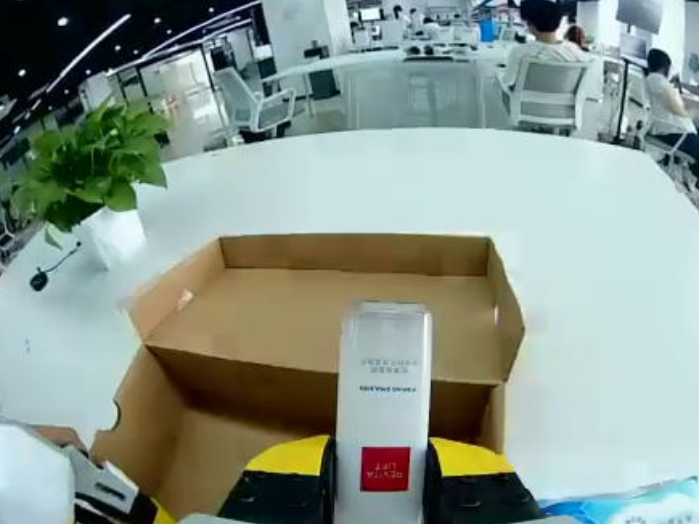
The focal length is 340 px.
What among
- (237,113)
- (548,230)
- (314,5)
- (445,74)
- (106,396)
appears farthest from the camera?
(314,5)

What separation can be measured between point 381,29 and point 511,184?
5.339 metres

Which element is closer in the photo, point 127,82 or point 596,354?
point 596,354

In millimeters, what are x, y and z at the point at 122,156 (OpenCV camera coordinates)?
(-410, -200, 495)

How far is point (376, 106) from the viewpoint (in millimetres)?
1067

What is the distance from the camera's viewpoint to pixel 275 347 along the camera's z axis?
0.245m

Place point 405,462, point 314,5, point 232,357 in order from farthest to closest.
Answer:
point 314,5, point 232,357, point 405,462

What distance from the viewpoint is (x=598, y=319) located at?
29.5 centimetres

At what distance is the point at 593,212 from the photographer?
0.442 meters

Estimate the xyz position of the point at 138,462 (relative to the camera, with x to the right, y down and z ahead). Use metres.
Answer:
(-0.193, 0.173, 0.222)

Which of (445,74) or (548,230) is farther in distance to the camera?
(445,74)

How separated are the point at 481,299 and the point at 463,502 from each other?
0.761 feet

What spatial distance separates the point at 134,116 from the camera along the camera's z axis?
0.498 m

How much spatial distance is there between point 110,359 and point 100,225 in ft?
0.937

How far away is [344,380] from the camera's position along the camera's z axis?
0.342 feet

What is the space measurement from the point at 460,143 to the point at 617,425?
0.658 metres

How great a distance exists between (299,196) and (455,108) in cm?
66.9

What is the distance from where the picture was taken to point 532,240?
41.5 centimetres

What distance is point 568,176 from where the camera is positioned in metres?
0.541

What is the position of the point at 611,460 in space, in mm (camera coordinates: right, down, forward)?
(220, 161, 183)

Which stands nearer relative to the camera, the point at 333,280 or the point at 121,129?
the point at 333,280

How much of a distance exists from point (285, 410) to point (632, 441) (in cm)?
31.4

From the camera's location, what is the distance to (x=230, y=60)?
4684mm
